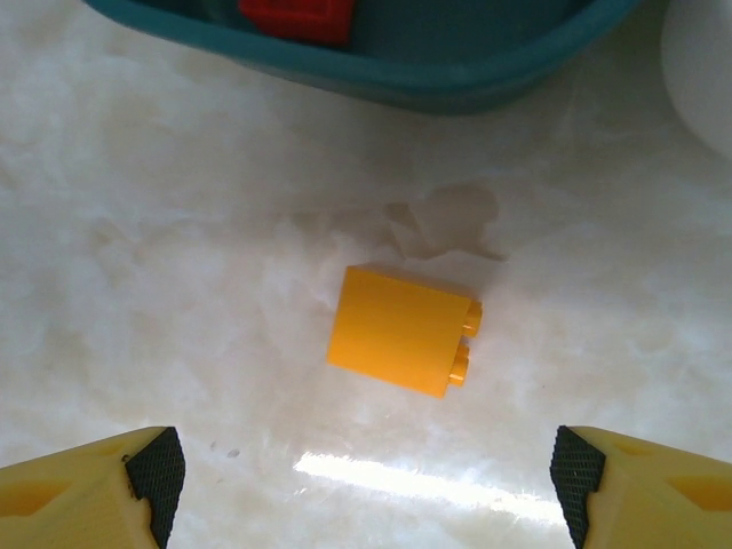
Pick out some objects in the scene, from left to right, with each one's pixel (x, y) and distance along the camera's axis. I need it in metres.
- orange toy block: [397, 329]; 0.135 m
- teal plastic container: [431, 56]; 0.154 m
- white round object: [697, 39]; 0.106 m

